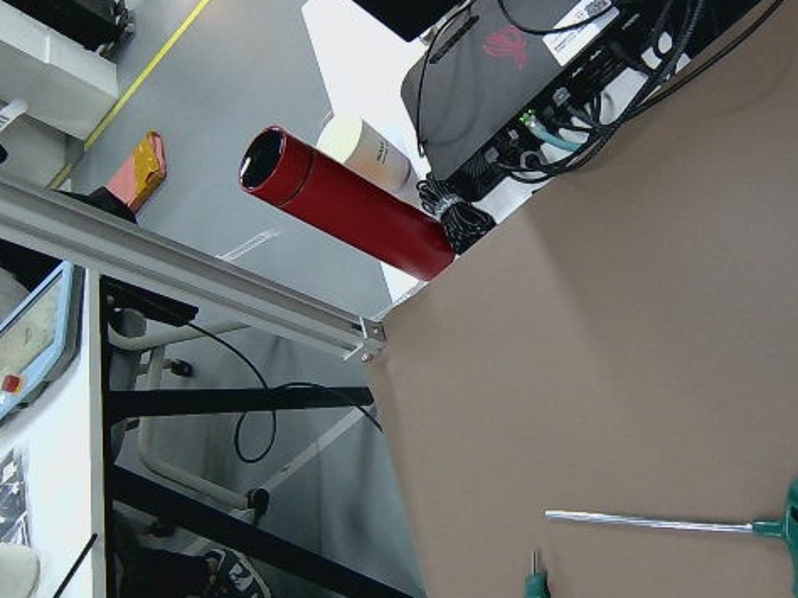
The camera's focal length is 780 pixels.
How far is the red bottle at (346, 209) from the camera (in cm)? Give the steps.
Real span ≈ 6.0 cm
Edges: (333, 236), (362, 179)
Span in pixels = √((362 − 333)² + (236 − 179)²) = 64 px
Distance = focal length × real span ÷ span in pixels = 780 × 6.0 ÷ 64 = 73.1 cm
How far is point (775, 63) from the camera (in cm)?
57.5
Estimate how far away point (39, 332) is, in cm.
129.5
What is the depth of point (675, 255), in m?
0.57
